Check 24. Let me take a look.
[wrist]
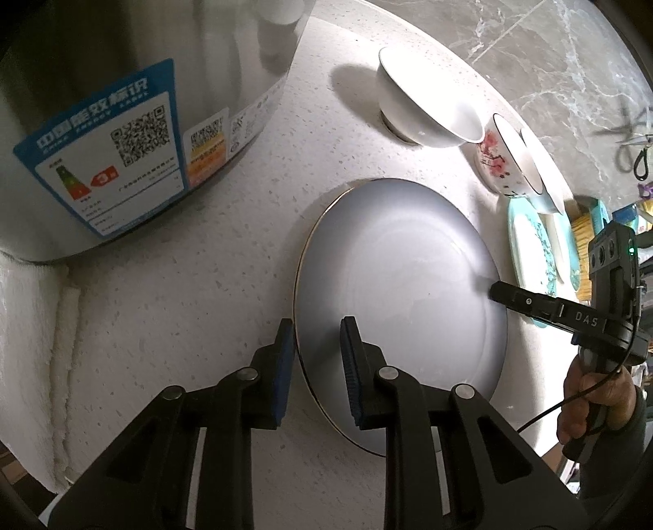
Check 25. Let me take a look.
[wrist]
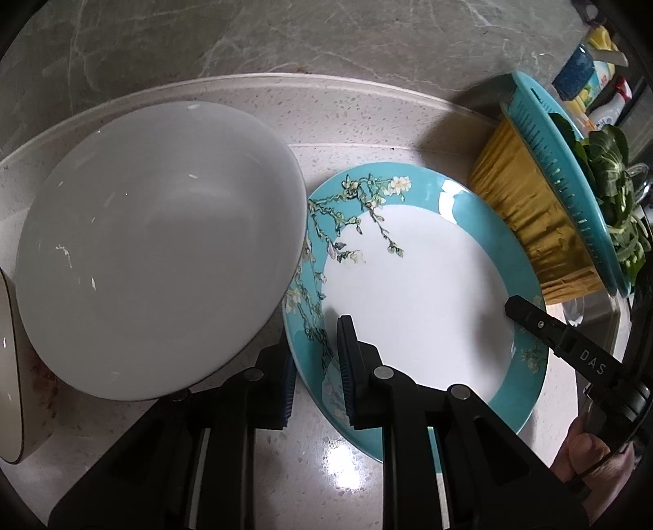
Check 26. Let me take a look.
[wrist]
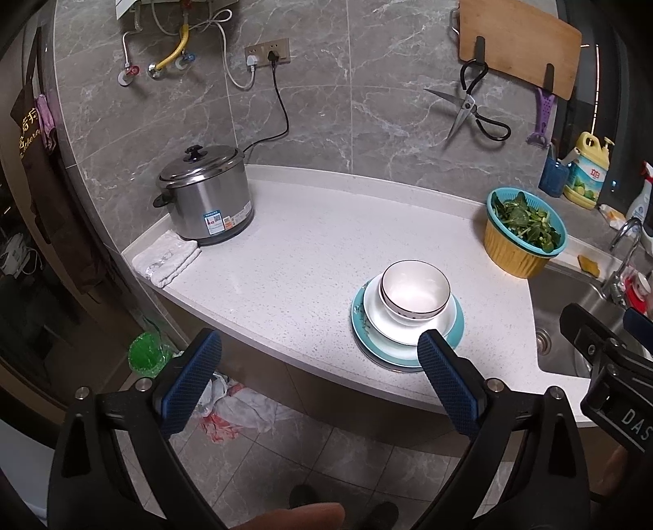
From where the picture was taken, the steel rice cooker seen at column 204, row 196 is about 56.2 cm away.
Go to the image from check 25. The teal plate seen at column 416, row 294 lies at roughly 16.6 cm from the camera.
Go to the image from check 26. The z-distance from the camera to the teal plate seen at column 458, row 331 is 38.2 cm.
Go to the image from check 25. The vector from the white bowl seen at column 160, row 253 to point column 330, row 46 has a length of 20.0 cm.
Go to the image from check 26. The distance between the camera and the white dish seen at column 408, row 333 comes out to 36.6 cm.
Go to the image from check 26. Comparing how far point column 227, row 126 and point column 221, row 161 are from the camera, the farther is point column 227, row 126.
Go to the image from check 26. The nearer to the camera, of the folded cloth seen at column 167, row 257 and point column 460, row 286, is point column 460, row 286.
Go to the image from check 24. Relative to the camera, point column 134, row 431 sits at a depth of 4.3 cm.
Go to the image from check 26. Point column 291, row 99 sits 73.0 cm from the camera.
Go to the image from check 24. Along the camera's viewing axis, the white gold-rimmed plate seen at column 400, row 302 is 16.0 cm out.
